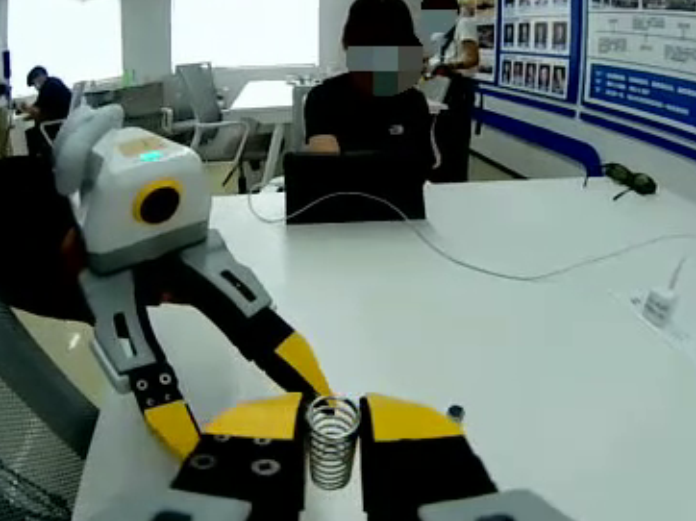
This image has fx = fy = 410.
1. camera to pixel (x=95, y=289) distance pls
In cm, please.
around 18.1 cm
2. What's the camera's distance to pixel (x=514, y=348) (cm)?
around 36.8 cm
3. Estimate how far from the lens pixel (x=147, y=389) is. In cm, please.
around 16.6 cm
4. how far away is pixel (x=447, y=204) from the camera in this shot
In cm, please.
around 71.4 cm
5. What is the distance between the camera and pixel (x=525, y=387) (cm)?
around 32.3 cm
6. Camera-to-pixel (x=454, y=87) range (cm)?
around 220.4 cm
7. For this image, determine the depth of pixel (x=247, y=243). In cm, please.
around 56.7 cm
